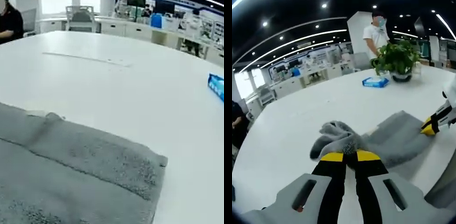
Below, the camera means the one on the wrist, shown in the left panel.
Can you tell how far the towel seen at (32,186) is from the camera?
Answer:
13.0 centimetres
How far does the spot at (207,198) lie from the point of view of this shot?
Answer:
16.0 centimetres
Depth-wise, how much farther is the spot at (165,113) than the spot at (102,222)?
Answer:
18.8 centimetres
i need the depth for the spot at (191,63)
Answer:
72.6 centimetres
